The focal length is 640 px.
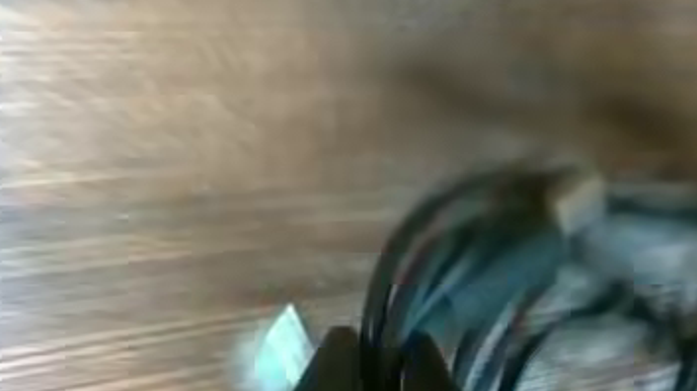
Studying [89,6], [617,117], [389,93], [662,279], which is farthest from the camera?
[662,279]

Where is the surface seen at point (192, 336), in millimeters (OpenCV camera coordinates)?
(-33, 30, 143)

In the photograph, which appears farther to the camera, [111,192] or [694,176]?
[694,176]

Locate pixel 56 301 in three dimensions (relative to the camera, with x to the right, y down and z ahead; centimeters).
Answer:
(-5.7, 2.0, 13.1)

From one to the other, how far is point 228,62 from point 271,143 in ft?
0.062

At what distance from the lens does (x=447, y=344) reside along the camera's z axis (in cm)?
16.7

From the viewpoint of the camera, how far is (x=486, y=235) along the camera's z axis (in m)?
0.158

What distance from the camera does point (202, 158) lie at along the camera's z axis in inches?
5.08

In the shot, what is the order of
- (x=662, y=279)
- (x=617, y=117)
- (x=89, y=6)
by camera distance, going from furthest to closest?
(x=662, y=279)
(x=617, y=117)
(x=89, y=6)

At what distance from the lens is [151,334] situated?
14.0 centimetres

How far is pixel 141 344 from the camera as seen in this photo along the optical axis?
14.0 cm

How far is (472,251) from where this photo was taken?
15.9cm

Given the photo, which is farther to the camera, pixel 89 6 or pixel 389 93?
pixel 389 93

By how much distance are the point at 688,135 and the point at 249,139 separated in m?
0.118

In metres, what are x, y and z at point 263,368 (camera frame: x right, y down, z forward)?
(-0.019, 0.039, 0.152)

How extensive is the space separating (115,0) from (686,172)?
0.151 m

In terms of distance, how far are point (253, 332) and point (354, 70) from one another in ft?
0.205

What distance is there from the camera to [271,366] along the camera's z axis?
15.2cm

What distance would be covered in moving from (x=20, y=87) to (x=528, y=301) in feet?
0.421

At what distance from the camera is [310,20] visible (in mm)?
126

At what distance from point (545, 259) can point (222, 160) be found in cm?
8.8

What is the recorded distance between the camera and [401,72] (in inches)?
5.34
